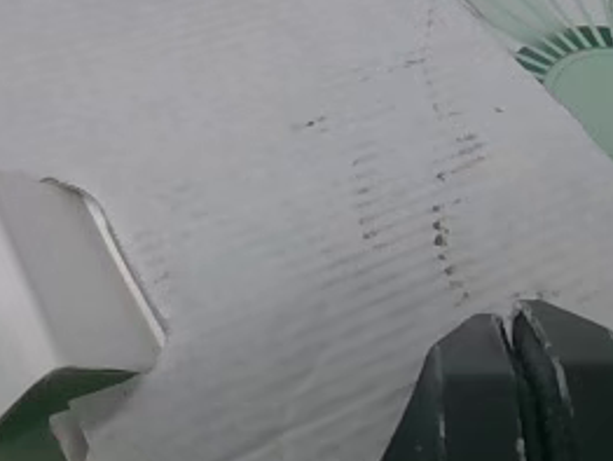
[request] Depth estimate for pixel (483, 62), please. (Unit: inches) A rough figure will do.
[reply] 6 inches
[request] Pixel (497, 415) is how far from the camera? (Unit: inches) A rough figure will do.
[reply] 3 inches
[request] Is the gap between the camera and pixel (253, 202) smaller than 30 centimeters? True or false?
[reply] true
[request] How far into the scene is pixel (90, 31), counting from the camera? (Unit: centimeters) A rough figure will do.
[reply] 14 centimeters
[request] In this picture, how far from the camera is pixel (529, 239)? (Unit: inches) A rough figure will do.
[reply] 5 inches
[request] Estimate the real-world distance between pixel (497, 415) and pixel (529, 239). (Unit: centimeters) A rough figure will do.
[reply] 5 centimeters
